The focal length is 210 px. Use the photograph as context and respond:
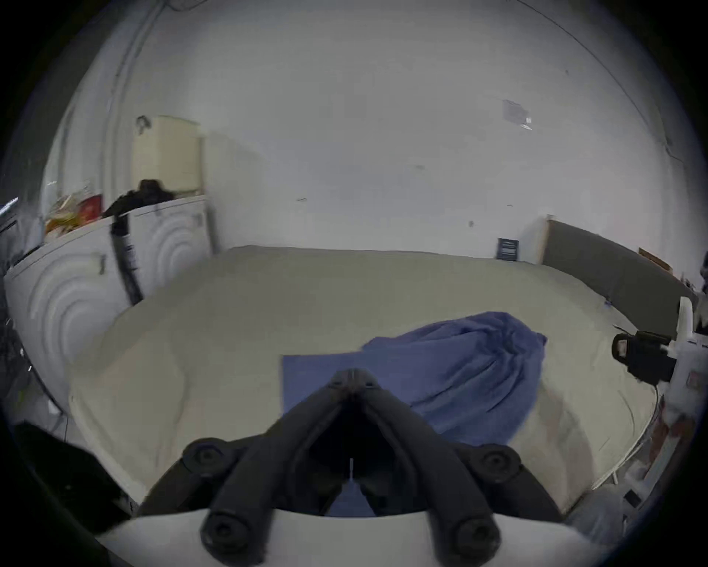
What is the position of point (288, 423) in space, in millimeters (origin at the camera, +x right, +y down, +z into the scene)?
(-24, 51, 64)

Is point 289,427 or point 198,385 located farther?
point 198,385

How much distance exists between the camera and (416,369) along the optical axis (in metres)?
0.325

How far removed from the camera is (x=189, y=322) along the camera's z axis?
43.3cm

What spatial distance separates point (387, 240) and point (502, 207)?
75.3cm

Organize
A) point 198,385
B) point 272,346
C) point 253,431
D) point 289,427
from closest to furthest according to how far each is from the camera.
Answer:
point 289,427 → point 253,431 → point 198,385 → point 272,346

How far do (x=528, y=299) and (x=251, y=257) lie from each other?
1.205m

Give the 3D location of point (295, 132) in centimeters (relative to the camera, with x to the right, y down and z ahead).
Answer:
(-32.2, -83.2, 92.4)

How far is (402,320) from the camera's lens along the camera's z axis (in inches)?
19.30

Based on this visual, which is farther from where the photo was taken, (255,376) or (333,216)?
(333,216)

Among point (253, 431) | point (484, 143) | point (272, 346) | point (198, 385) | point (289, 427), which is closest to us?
point (289, 427)

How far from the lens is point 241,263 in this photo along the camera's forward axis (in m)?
0.863

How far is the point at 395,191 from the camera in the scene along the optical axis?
1.037m

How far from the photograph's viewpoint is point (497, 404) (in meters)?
0.241

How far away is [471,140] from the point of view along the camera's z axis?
2.861 feet

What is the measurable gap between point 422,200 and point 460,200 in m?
0.229

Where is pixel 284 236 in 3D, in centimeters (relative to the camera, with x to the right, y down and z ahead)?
(-41.3, -28.5, 117.5)

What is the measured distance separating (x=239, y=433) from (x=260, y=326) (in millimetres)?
265

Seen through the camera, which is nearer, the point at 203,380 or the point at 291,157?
the point at 203,380

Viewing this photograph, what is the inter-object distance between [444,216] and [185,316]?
1247 mm

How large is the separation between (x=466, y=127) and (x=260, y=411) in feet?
4.721

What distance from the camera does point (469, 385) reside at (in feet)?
0.926

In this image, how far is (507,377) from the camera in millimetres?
279
